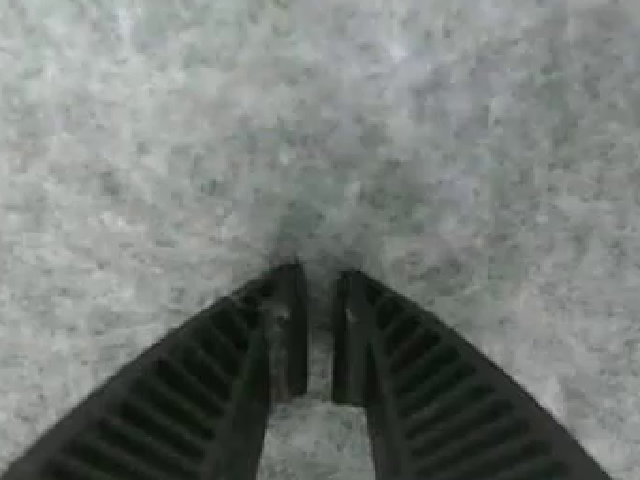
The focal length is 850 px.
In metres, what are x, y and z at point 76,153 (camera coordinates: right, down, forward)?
(-0.032, -0.011, 0.111)

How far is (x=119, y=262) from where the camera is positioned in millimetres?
118

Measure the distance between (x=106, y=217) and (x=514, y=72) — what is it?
0.057m

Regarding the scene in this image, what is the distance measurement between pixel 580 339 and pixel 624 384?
11mm

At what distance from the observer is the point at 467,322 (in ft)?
0.408

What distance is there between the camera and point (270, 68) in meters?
0.107

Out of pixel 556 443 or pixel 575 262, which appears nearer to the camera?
pixel 556 443

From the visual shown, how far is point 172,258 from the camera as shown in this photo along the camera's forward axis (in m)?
0.118

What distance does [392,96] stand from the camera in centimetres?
11.0

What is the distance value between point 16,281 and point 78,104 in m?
0.027

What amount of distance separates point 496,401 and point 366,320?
20mm

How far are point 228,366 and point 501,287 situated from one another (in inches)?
1.59

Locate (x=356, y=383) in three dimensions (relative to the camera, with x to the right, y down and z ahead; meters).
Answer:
(0.005, 0.018, 0.111)

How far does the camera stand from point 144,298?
0.121 metres

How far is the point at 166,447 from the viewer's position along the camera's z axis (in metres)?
0.093

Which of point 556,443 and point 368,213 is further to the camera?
point 368,213

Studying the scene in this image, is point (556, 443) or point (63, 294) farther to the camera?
point (63, 294)

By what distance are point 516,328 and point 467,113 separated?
0.110ft

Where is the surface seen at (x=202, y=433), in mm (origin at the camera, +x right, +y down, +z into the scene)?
(-13, 22, 99)

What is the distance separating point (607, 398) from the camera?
5.12 inches

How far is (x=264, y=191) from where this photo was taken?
0.376 feet
